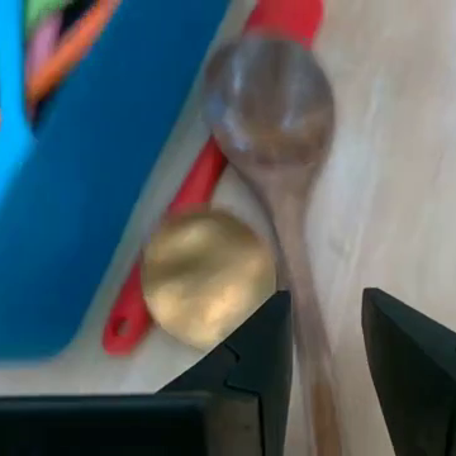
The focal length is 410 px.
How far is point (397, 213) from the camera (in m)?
0.168
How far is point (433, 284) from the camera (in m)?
0.154
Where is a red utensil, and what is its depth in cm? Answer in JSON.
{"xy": [124, 332], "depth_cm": 15.3}
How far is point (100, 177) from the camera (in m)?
0.152
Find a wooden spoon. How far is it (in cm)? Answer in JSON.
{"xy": [271, 114], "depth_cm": 16.8}
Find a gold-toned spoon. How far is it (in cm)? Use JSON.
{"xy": [208, 274], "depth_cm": 14.8}
